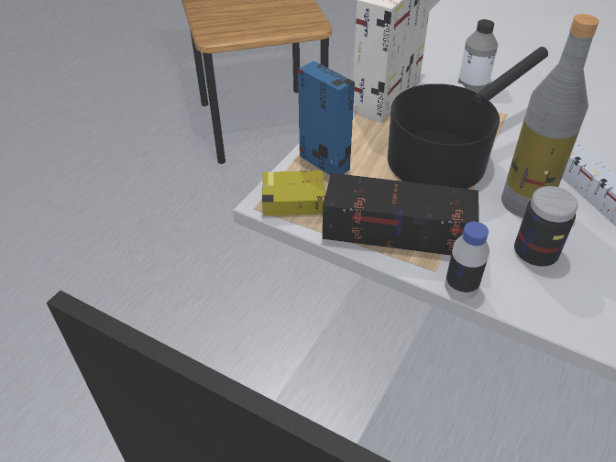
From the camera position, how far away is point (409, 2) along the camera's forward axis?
0.99 m

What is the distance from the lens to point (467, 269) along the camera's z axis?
2.502 ft

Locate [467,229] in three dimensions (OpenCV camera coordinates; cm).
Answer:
(19.8, -0.2, 74.4)

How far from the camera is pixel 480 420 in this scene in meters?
1.48

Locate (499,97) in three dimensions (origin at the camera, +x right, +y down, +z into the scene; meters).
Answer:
(0.366, -0.256, 1.151)

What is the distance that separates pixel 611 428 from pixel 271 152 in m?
1.41

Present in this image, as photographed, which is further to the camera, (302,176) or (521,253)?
(302,176)

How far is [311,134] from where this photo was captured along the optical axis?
965 mm

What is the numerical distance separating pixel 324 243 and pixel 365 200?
8.9 centimetres

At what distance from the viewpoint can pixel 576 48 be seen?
0.74 meters

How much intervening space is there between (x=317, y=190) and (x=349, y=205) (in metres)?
0.09

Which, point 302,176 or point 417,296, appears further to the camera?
point 302,176

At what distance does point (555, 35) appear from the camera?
1.33 m

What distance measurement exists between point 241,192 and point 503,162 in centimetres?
121.4

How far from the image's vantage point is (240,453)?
66.0 cm

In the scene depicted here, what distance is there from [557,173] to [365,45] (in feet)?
1.24

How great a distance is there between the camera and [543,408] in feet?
4.93

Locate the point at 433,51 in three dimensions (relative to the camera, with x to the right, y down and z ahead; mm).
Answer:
(264, -378, 1275)

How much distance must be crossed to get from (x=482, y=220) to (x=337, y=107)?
0.906ft

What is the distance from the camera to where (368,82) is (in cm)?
105.2
